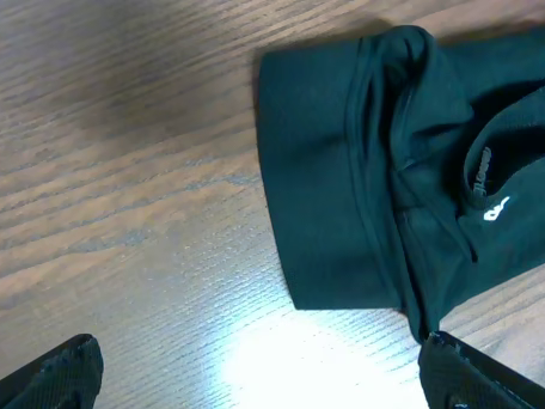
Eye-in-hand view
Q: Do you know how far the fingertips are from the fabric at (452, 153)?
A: approx 21.2 cm
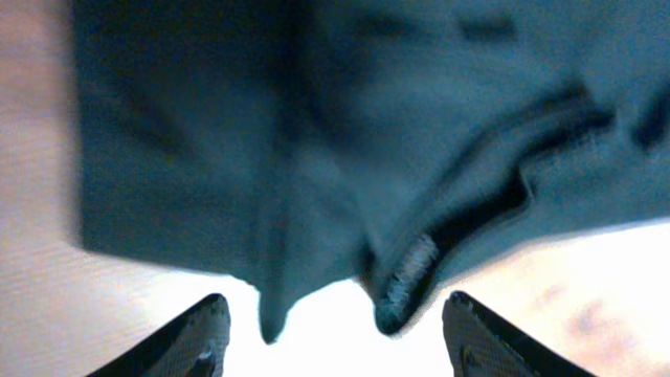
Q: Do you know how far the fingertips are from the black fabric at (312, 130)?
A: approx 8.3 cm
